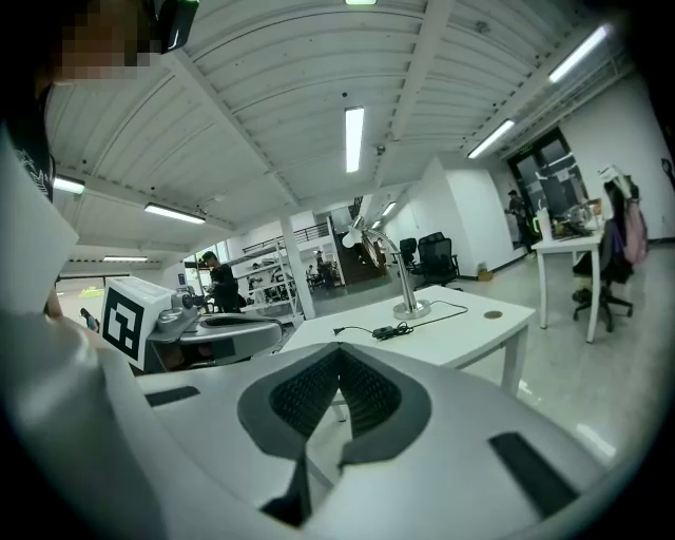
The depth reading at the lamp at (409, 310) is 0.6 meters.
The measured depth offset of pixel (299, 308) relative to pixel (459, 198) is 1.2 meters.
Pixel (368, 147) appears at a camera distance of 2.3 meters.
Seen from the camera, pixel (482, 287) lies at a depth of 2.2 meters.
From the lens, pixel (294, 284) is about 3.8 meters away.
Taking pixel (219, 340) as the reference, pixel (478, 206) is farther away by 2.5 meters.
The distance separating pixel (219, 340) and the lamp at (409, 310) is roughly 0.6 meters.
